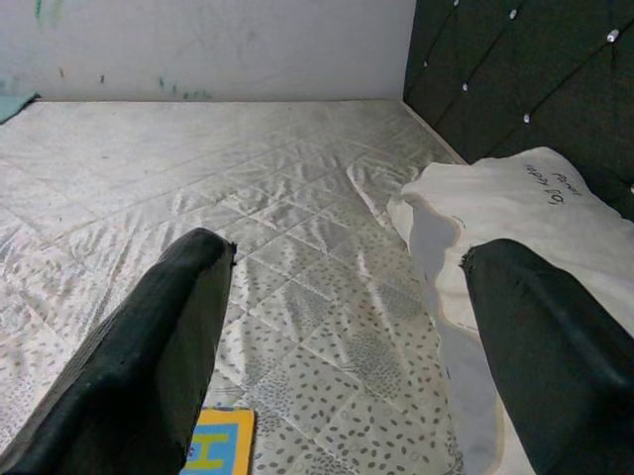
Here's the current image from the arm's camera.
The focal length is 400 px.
more distant of the surface at (565,187) / the surface at (465,102) = The surface at (465,102)
how much farther the surface at (284,304) is than the surface at (538,259) = 21.5 in
farthest of the surface at (72,134) and the surface at (387,234) = The surface at (72,134)
camera depth of the surface at (162,186) = 35.6 in
est. distance the surface at (72,134) to the surface at (162,186) = 16.8 in
true distance the surface at (565,187) to the surface at (538,259) = 24.8 in
